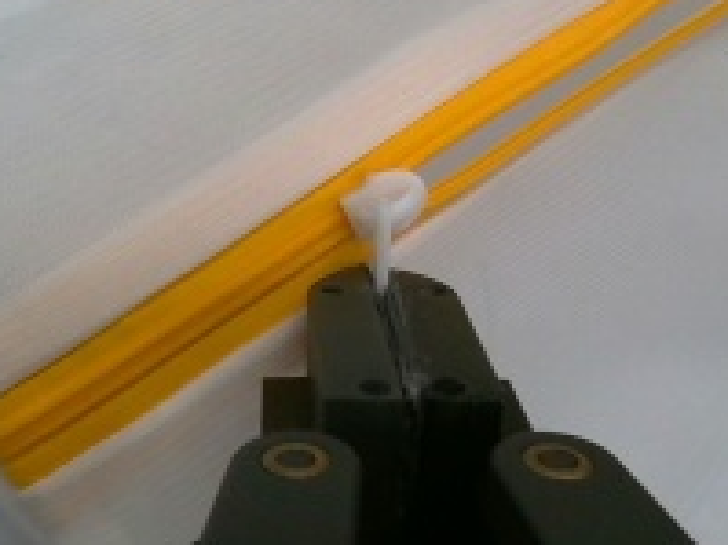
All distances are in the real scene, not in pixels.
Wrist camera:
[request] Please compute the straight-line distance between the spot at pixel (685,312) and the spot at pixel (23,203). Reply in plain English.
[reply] About 14.9 cm apart.
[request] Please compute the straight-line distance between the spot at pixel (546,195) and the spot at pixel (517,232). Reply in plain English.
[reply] About 1.2 cm apart.
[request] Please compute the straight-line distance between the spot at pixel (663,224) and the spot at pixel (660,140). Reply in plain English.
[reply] About 2.0 cm apart.
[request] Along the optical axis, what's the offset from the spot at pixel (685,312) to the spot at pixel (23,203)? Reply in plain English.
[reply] -8.9 cm.
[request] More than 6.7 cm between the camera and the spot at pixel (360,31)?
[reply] yes
